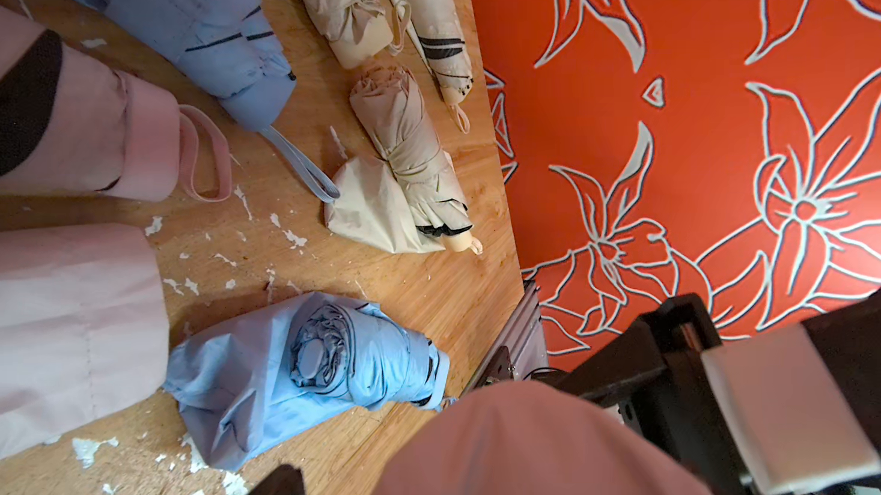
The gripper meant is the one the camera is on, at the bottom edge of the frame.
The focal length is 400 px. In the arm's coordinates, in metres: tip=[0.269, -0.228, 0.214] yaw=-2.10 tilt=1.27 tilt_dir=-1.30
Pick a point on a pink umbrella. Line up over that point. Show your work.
Pink umbrella: pixel (59, 124)
Going straight down, the gripper lands at: (62, 438)
Gap right in the picture ≈ -0.040 m
Gap up in the picture ≈ 0.110 m
Picture right, in the arm's axes = (cos(yaw), sin(yaw)) = (cos(-2.10), sin(-2.10)) = (-0.505, -0.863)
Picture up, in the arm's axes = (-sin(yaw), cos(yaw)) = (0.863, -0.505)
Move = gap right · picture right + gap up · picture up = -0.040 · (-0.505, -0.863) + 0.110 · (0.863, -0.505) = (0.115, -0.021) m
New position = tip + move = (0.269, -0.228) + (0.115, -0.021) = (0.384, -0.249) m
Distance to move = √(0.115² + (-0.021)²) = 0.117 m
Lined up before moving (within 0.02 m)? 0.117 ≥ 0.02, so no
